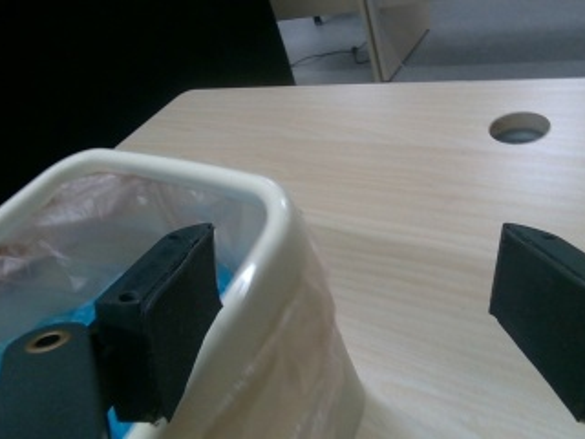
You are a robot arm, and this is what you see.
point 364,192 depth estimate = 353 millimetres
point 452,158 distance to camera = 345 millimetres
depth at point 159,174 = 194 millimetres
